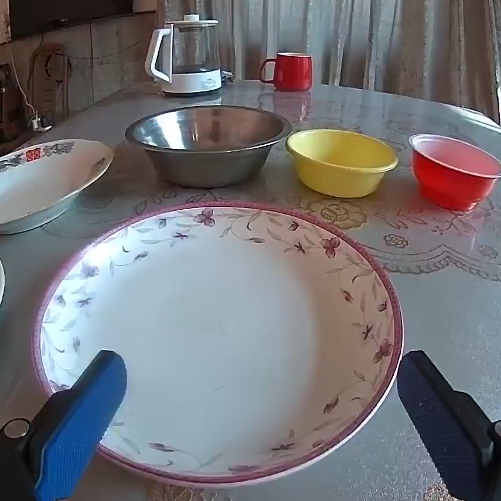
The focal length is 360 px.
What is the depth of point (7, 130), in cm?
191.4
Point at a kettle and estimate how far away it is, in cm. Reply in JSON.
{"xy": [186, 43], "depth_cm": 64.7}
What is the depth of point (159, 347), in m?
0.191
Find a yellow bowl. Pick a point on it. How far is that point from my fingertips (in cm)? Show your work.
Where the fingertips would meet: at (264, 349), depth ≈ 12.9 cm
Yellow bowl: at (343, 169), depth ≈ 30.9 cm
Forward = object depth - fingertip depth = 30.9 - 12.9 = 18.0 cm
Right of the fingertips ≈ 7.2 cm
Down from the fingertips ≈ -10.8 cm
Distance = √(forward² + right² + down²) = √(18.0² + 7.2² + (-10.8)²) = 22.2 cm
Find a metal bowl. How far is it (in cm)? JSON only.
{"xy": [193, 156], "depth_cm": 30.1}
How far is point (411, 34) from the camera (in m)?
1.509
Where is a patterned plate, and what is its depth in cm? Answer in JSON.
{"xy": [255, 326], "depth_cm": 20.6}
